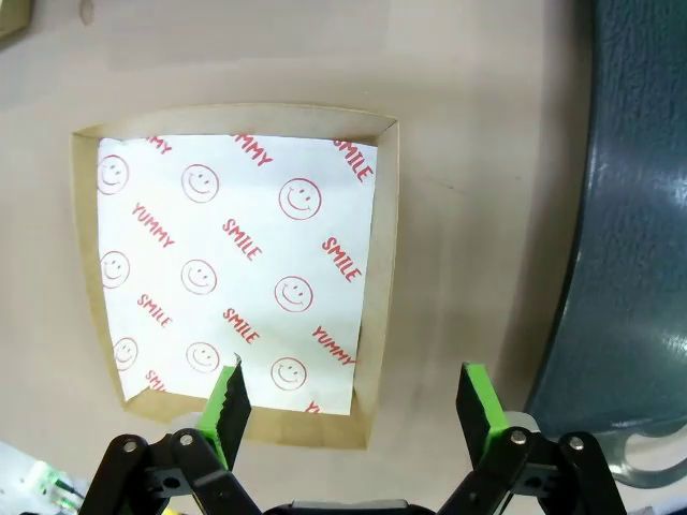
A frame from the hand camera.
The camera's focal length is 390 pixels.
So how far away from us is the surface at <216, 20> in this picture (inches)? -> 5.2 inches, roughly.
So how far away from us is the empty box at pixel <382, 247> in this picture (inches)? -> 5.9 inches, roughly.
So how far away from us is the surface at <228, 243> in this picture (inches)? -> 6.5 inches, roughly.
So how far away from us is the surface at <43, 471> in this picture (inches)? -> 16.4 inches, roughly.
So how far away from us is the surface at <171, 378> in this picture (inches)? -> 7.6 inches, roughly.
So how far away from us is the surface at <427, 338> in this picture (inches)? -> 7.0 inches, roughly.
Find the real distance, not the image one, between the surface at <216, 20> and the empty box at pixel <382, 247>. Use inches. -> 4.6 inches
